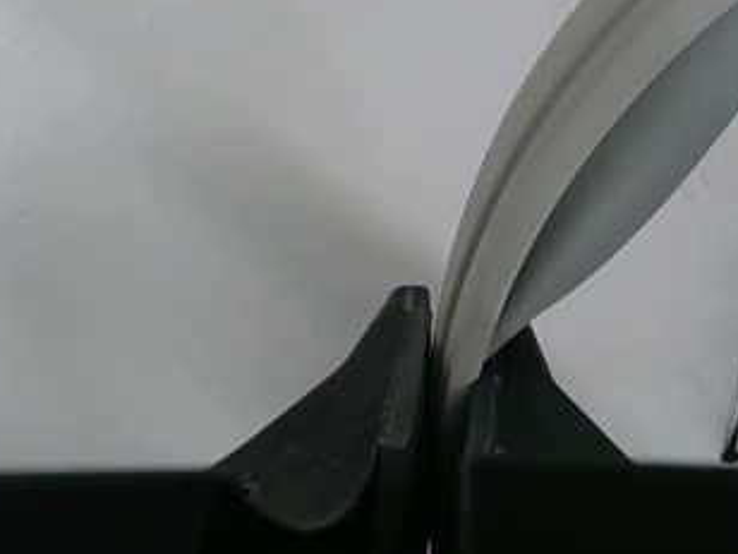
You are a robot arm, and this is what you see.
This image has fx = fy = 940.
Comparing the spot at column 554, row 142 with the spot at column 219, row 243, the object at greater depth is the spot at column 219, row 243.
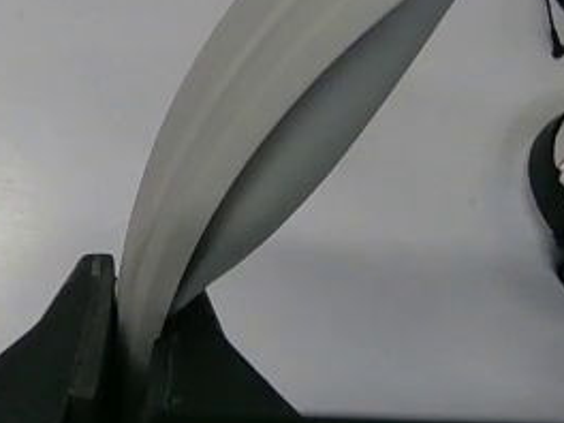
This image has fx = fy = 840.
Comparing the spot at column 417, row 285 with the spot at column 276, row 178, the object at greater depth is the spot at column 417, row 285.
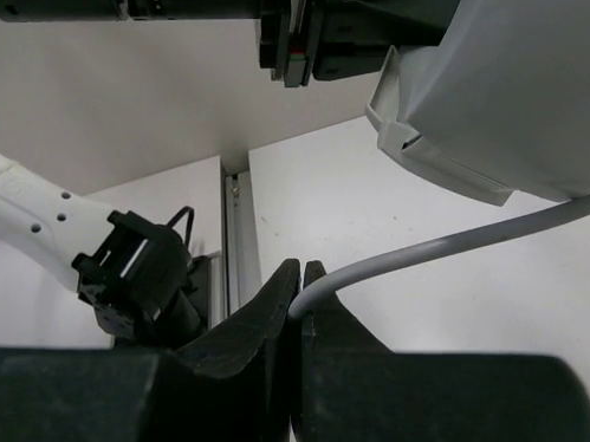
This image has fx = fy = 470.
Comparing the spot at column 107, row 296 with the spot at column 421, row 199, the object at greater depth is the spot at column 421, row 199.
